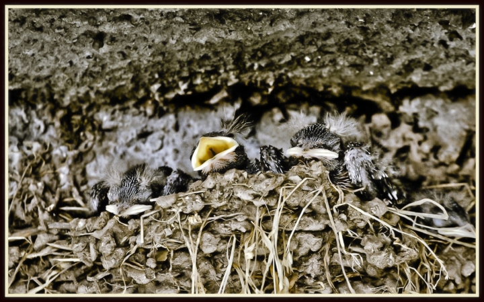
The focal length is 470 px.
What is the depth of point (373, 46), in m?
0.140
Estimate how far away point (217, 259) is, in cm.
13.7
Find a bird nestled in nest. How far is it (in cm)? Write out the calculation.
Pixel: (342, 157)
Edges: (304, 127), (397, 198)
Size in the image = √((397 - 304)² + (198 - 127)²) = 117 px
Real size ≈ 3.4 cm
Depth = focal length · real size / size in the image = 470 · 3.4 / 117 = 13.7 cm
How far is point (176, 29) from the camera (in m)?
0.144
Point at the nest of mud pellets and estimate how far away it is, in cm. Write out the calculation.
Pixel: (246, 242)
Edges: (37, 252), (458, 245)
Size in the image = √((458 - 37)² + (252 - 245)²) = 421 px
Real size ≈ 12.0 cm
Depth = focal length · real size / size in the image = 470 · 12.0 / 421 = 13.4 cm
